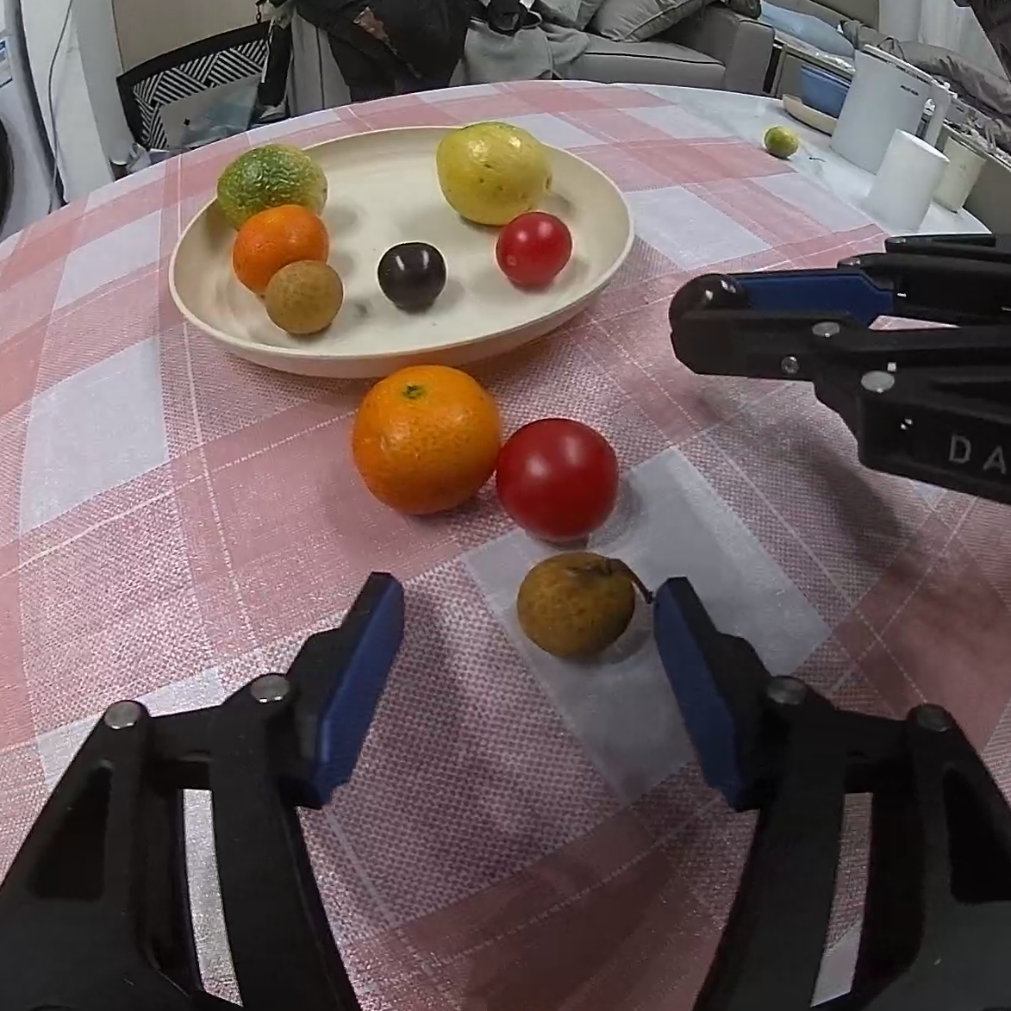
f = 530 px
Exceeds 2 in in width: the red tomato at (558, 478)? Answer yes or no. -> no
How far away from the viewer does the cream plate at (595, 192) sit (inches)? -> The cream plate at (595, 192) has a depth from the camera of 9.0 in.
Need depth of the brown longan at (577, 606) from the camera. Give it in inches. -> The camera sees the brown longan at (577, 606) at a depth of 4.2 in.
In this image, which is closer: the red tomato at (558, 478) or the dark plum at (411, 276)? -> Weighing the red tomato at (558, 478) against the dark plum at (411, 276) for camera distance, the nearer is the red tomato.
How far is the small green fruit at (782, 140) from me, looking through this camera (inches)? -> The z-distance from the camera to the small green fruit at (782, 140) is 22.1 in.
